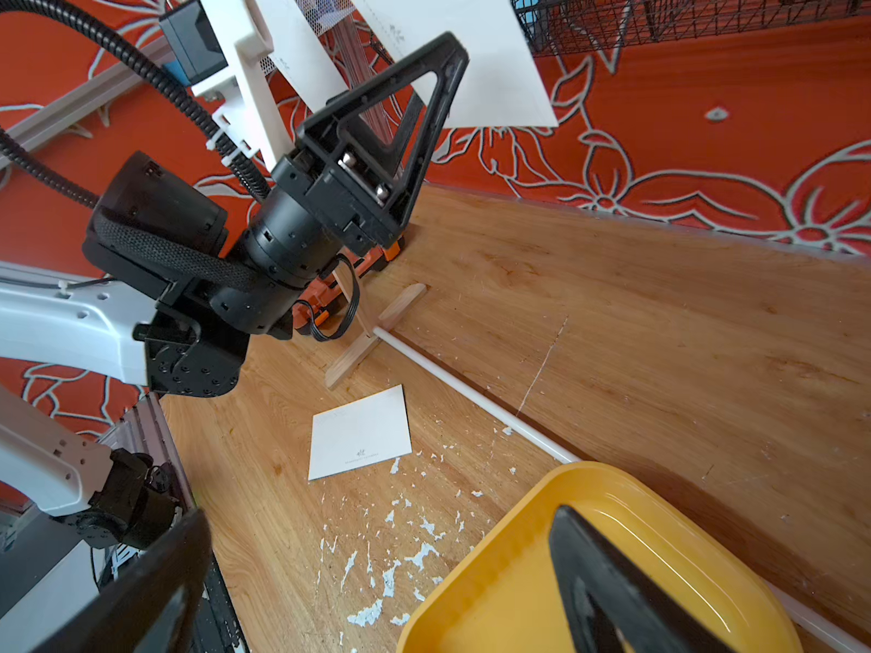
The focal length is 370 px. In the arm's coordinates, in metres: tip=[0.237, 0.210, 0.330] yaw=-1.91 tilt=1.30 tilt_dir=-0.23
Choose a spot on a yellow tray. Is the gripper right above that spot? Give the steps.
Yellow tray: pixel (496, 608)
Spot straight below the gripper: below the picture
Error right in the picture ≈ -0.010 m
Error up in the picture ≈ 0.037 m
Picture right, in the arm's axes = (cos(yaw), sin(yaw)) = (cos(-1.91), sin(-1.91)) = (-0.333, -0.943)
Picture up, in the arm's axes = (-sin(yaw), cos(yaw)) = (0.943, -0.333)
Move = error right * picture right + error up * picture up = -0.010 * (-0.333, -0.943) + 0.037 * (0.943, -0.333) = (0.038, -0.003) m
Target = tip + move = (0.237, 0.210) + (0.038, -0.003) = (0.275, 0.207) m
Distance to move = sqrt(0.038^2 + (-0.003)^2) = 0.038 m
Lined up (within 0.02 m)? 0.038 >= 0.02, so no
